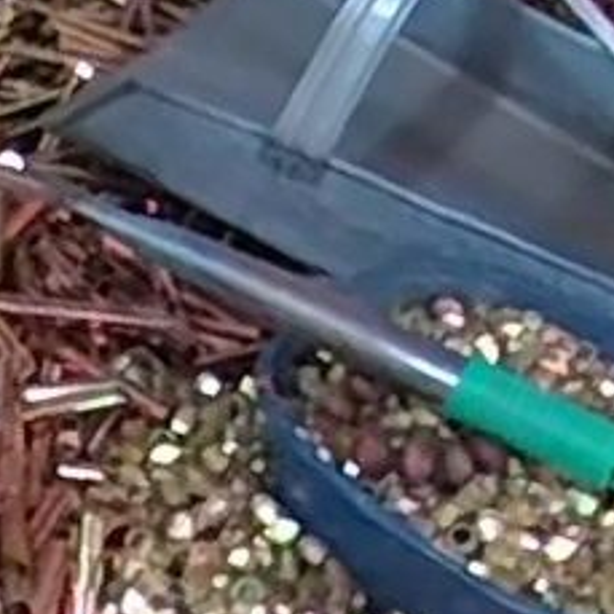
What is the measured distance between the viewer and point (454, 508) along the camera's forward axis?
63.4 cm

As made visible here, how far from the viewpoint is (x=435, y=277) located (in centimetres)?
85.9

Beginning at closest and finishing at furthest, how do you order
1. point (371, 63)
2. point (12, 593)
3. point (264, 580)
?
1. point (12, 593)
2. point (264, 580)
3. point (371, 63)

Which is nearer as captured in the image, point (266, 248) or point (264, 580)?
point (264, 580)

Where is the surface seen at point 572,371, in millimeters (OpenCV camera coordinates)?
(125, 30, 746)

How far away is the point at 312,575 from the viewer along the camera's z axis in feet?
2.165

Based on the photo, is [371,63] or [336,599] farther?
[371,63]

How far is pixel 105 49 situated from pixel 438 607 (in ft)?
1.720

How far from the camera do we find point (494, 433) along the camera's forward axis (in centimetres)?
64.1

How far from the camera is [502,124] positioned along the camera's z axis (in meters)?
1.098

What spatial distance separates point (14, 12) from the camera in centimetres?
103.2

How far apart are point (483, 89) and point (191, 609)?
582mm

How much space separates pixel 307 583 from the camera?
0.656m

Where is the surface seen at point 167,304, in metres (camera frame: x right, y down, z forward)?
(-0.074, -0.001, 0.827)

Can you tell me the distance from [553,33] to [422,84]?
9.5 cm

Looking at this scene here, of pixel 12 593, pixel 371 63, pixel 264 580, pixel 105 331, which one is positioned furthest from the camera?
pixel 371 63

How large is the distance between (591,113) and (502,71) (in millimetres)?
68

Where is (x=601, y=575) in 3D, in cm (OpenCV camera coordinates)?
(11.9, 10.8, 63.8)

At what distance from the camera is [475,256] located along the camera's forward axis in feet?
2.749

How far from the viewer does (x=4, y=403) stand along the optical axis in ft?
2.214

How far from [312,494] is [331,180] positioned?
236 mm

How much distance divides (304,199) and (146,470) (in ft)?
0.735

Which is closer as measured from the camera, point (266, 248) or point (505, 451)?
point (505, 451)
